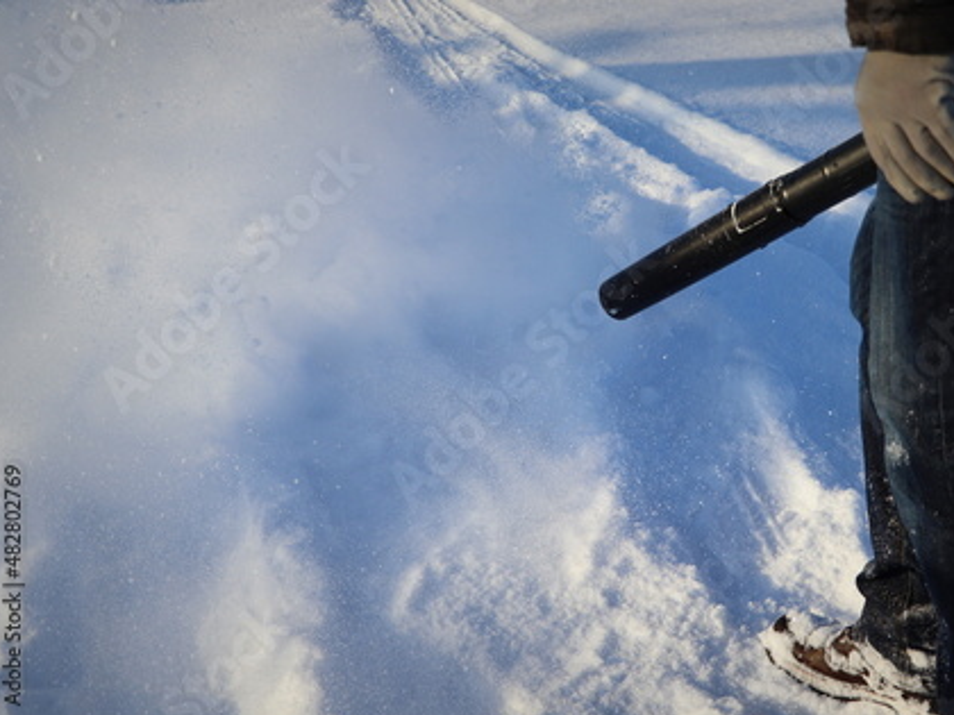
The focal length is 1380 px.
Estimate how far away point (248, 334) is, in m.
3.122
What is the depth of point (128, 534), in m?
2.644
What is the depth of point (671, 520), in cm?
251.6
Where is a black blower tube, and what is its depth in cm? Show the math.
Location: (741, 228)
Opposite edges: (603, 307), (868, 155)
Span in the image = √((868 - 603)² + (307 - 155)²) = 305 px
Actual span ≈ 46.3 cm
Depth = focal length · actual span / span in the image = 1380 · 46.3 / 305 = 209.5 cm
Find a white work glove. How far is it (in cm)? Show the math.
Location: (918, 123)
Opposite edges: (889, 51), (946, 198)
Span in the image = √((946 - 889)² + (198 - 51)²) = 158 px
Actual span ≈ 19.3 cm
Depth = focal length · actual span / span in the image = 1380 · 19.3 / 158 = 168.6 cm
